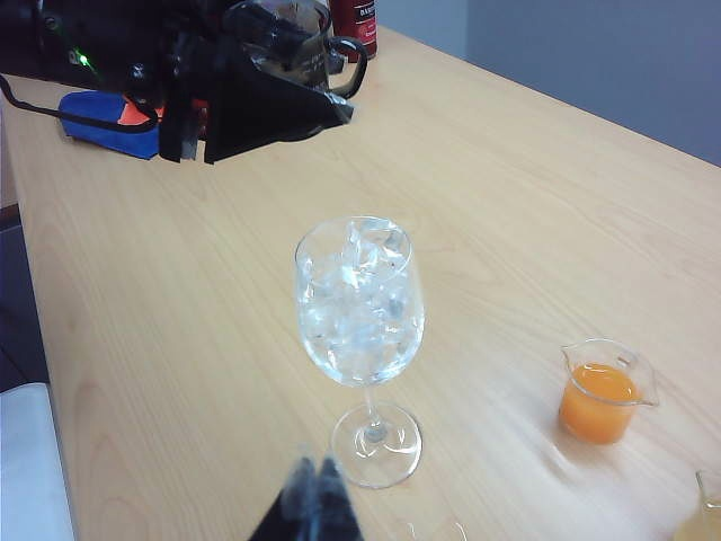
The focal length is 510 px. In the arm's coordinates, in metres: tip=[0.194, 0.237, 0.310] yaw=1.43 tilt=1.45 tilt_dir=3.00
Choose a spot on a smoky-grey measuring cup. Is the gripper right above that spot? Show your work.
Smoky-grey measuring cup: at (295, 38)
Where the gripper would land: below the picture
Gap right in the picture ≈ -0.035 m
Gap up in the picture ≈ 0.255 m
Picture right, in the arm's axes = (cos(yaw), sin(yaw)) = (cos(1.43), sin(1.43)) = (0.140, 0.990)
Picture up, in the arm's axes = (-sin(yaw), cos(yaw)) = (-0.990, 0.140)
Move = gap right · picture right + gap up · picture up = -0.035 · (0.140, 0.990) + 0.255 · (-0.990, 0.140) = (-0.257, 0.001) m
New position = tip + move = (0.194, 0.237) + (-0.257, 0.001) = (-0.063, 0.238) m
Distance to move = √((-0.257)² + 0.001²) = 0.257 m
Lined up (within 0.02 m)? 0.257 ≥ 0.02, so no
